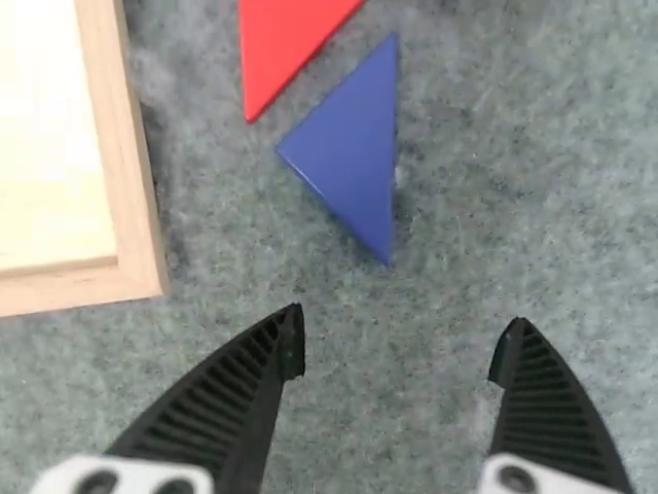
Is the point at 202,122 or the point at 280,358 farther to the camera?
the point at 202,122

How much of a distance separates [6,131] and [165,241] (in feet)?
0.174

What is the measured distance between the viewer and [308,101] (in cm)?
14.0

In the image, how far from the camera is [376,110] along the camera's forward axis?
13.3 centimetres

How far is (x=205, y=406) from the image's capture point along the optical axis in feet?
0.298

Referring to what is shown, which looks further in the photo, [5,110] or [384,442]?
[384,442]

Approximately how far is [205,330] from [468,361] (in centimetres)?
8.6

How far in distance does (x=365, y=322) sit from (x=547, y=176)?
0.075m

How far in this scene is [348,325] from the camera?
14.8 cm

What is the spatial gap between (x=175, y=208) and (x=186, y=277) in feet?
0.069

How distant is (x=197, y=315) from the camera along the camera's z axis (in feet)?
0.468

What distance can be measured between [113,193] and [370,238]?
0.245ft

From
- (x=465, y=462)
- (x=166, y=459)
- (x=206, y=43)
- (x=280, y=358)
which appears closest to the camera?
(x=166, y=459)

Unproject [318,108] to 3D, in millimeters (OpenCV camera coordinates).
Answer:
(-6, -40, 132)

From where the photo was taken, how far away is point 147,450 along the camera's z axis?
3.13 inches

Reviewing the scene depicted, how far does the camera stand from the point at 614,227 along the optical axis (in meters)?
0.154

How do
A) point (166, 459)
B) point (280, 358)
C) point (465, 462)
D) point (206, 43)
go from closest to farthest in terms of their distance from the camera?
1. point (166, 459)
2. point (280, 358)
3. point (206, 43)
4. point (465, 462)

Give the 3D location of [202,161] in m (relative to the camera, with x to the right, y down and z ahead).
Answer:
(-0.041, -0.026, 0.138)

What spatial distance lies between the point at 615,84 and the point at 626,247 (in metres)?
0.053

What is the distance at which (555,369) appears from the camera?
101mm

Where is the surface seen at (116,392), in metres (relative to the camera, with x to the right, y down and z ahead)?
(-0.068, 0.044, 0.143)

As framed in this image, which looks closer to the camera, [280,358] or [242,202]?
[280,358]

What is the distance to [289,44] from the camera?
129 millimetres
